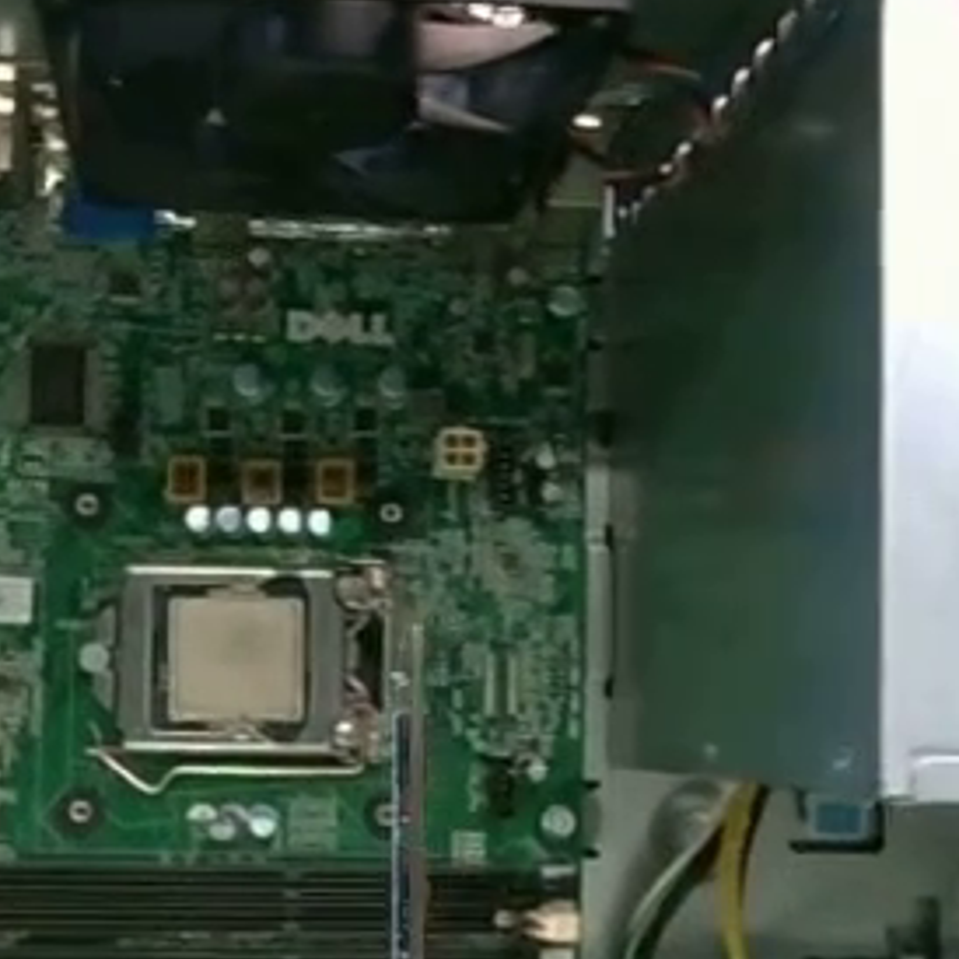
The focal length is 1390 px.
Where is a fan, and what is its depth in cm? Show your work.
Pixel: (334, 61)
Edges: (43, 14), (620, 25)
Apparent span = √((620 − 43)² + (25 − 14)²) = 577 px
Actual span ≈ 8.8 cm
Distance = focal length × actual span ÷ apparent span = 1390 × 8.8 ÷ 577 = 21.2 cm
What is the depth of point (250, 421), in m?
0.34
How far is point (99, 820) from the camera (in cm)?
33.8
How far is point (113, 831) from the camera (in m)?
0.34
